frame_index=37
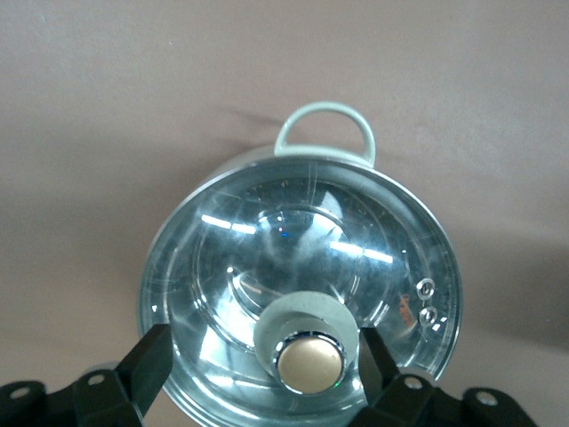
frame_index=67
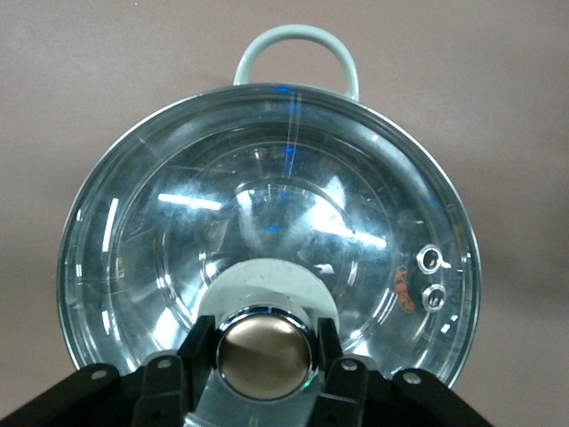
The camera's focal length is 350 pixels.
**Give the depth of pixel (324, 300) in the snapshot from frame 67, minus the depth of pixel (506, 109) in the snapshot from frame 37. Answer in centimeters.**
-19.2 centimeters

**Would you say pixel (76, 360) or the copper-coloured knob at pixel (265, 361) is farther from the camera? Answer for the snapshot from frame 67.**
pixel (76, 360)

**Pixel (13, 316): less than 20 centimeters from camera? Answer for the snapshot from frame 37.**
no

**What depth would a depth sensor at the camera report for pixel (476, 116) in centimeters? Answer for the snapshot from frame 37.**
~35.8 centimeters

